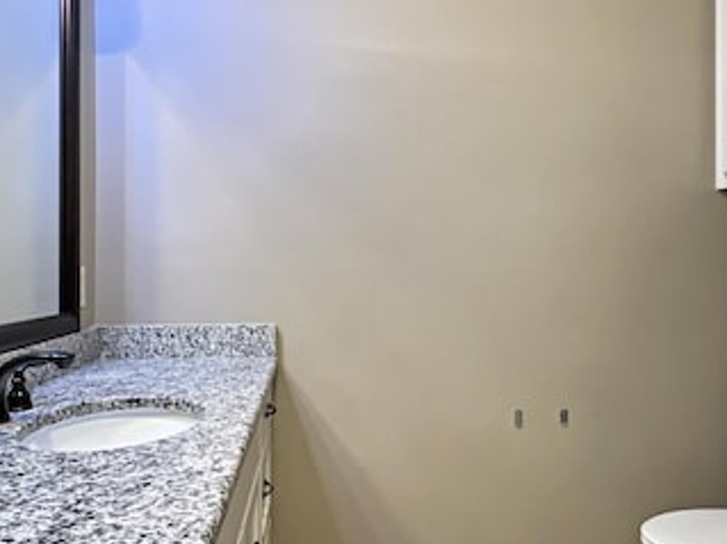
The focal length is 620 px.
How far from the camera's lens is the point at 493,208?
2.04 metres

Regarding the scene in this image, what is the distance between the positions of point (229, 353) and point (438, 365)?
0.68 meters

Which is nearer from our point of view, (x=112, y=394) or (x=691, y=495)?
(x=112, y=394)

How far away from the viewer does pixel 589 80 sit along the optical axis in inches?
81.4

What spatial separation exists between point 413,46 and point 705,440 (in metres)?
1.64

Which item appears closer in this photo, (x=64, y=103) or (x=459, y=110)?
(x=64, y=103)

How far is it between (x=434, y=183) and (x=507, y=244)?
315mm

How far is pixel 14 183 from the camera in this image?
4.77 ft

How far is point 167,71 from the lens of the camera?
1.94 meters

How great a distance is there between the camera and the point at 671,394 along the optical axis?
208cm

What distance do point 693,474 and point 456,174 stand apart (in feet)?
4.23

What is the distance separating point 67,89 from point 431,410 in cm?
145

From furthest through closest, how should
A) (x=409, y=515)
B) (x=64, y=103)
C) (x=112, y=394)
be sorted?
(x=409, y=515) → (x=64, y=103) → (x=112, y=394)

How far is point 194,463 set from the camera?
85 cm

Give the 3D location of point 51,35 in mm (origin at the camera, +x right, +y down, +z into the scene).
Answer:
(-831, -628, 1632)

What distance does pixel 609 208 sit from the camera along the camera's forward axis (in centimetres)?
207

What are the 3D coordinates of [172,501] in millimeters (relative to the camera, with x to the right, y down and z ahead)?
(-225, 271, 712)

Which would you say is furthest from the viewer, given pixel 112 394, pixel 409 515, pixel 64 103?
pixel 409 515

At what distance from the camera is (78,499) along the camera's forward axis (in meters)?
0.72

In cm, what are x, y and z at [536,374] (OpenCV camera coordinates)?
(57, 34, 204)

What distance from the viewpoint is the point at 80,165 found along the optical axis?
70.7 inches

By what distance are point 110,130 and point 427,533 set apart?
1.64 meters
